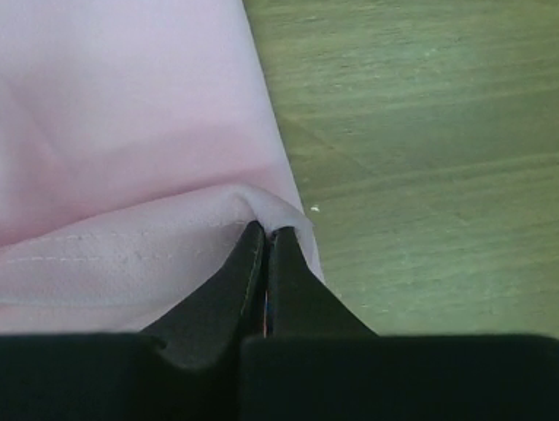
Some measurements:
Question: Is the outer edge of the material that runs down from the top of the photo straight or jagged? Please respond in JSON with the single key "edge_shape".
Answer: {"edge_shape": "straight"}

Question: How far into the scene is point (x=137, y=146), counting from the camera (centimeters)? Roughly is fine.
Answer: Roughly 18cm

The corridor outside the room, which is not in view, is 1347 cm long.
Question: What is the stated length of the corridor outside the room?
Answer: 1347 cm

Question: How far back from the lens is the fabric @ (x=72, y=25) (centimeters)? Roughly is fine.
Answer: Roughly 18cm

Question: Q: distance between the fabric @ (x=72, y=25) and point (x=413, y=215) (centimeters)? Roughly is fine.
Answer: Roughly 13cm

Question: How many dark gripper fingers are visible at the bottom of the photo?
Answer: Two fingers

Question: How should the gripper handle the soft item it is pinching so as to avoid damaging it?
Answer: Grip gently and avoid pulling sharply

